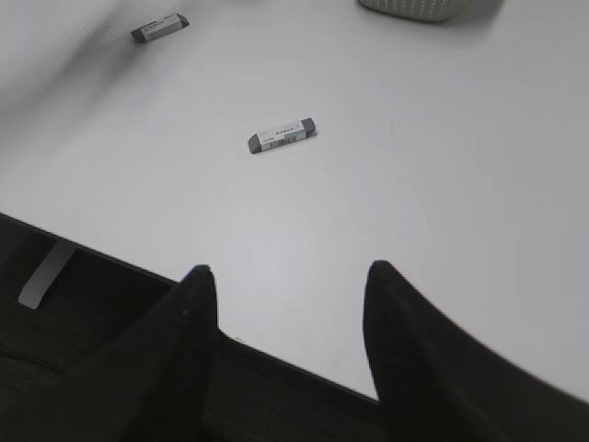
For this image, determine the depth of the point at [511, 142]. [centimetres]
40.8cm
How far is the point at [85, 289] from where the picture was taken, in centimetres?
112.1cm
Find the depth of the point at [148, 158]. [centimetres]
42.6cm
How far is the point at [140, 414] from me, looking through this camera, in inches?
2.5in
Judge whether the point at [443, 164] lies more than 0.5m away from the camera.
Nope
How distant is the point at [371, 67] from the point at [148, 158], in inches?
9.5in
